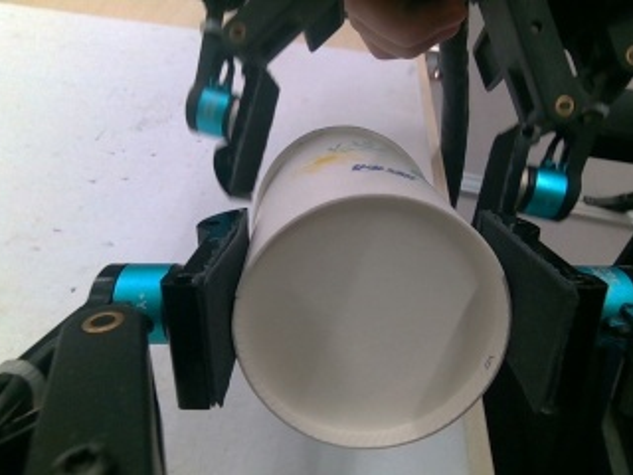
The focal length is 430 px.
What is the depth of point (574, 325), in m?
0.07
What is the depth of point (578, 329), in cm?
7.1
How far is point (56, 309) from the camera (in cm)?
21.2
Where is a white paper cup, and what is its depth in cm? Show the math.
Location: (372, 309)
Edges: (254, 388), (451, 212)
Span in pixels = sqrt((451 - 254)^2 + (388 - 212)^2) = 264 px
Real span ≈ 5.0 cm
Depth = focal length * real span / span in pixels = 430 * 5.0 / 264 = 8.1 cm
